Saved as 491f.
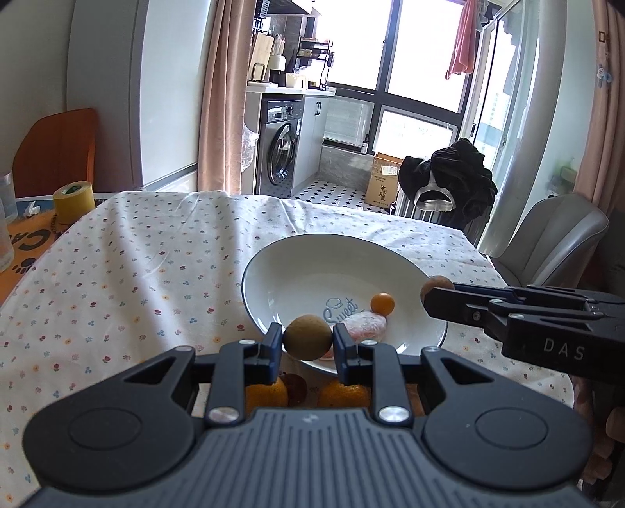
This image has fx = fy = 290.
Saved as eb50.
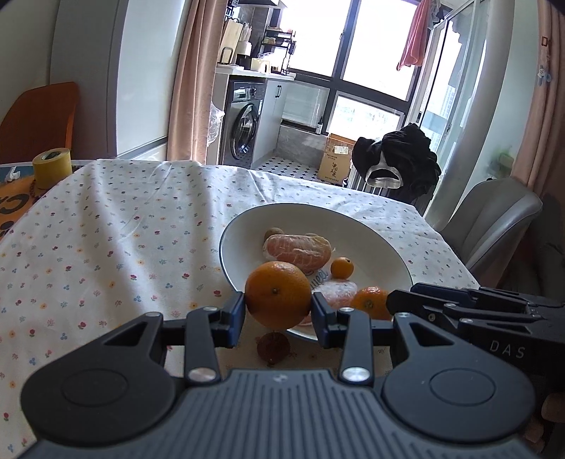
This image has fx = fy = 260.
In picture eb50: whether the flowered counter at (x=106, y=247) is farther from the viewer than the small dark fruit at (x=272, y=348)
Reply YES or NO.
YES
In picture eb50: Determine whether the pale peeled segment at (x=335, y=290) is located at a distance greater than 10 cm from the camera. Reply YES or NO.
YES
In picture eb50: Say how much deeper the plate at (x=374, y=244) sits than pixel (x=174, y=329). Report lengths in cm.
22.8 cm
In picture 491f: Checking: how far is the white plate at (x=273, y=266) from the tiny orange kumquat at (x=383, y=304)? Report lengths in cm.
12.2 cm
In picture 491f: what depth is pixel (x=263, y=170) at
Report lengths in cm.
169.9 cm
